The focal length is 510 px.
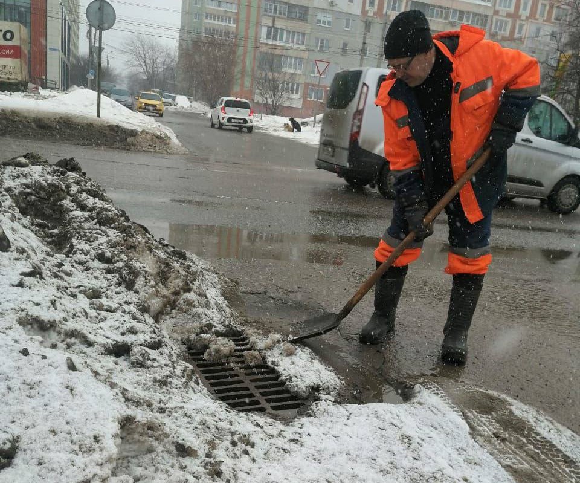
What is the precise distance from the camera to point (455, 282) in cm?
304

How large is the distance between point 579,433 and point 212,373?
1720mm

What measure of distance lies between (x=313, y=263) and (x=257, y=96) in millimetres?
59193

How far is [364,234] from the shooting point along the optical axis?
5957 mm

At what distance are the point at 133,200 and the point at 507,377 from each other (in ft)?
15.5

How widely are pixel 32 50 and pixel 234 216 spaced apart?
37.6 metres

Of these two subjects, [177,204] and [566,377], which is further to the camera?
[177,204]

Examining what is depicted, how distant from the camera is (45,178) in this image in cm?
312

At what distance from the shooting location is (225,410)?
1.96 meters

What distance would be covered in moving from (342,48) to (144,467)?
209 feet

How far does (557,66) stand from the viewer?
77.2 feet

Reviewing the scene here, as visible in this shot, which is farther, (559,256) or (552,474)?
(559,256)

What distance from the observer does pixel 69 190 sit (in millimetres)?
3121

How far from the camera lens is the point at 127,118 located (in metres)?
15.2

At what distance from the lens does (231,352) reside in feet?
8.68

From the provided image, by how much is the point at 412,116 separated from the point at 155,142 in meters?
10.4

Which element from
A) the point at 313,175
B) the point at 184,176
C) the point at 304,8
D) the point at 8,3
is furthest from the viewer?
the point at 304,8

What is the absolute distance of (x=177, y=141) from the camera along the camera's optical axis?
573 inches

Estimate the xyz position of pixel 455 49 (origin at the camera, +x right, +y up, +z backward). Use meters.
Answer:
(0.89, 1.03, -2.73)

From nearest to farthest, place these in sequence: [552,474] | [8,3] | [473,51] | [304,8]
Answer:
[552,474]
[473,51]
[8,3]
[304,8]

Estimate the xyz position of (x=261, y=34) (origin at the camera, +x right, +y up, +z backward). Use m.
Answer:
(-3.45, 24.85, -61.28)

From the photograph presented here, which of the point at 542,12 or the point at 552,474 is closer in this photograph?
the point at 552,474

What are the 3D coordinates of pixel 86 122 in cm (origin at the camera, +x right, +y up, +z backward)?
(-472, 277, -1184)
